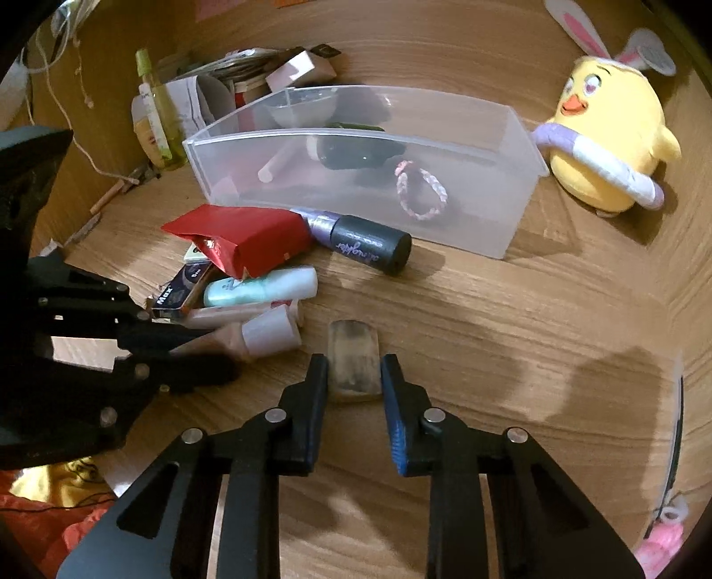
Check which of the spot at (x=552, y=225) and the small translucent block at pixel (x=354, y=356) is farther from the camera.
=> The spot at (x=552, y=225) is deeper.
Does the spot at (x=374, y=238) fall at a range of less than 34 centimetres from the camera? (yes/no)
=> Yes
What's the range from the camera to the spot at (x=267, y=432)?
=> The depth is 0.069 metres.
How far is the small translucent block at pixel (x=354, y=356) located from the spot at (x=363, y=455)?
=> Around 0.046 metres, point to point.
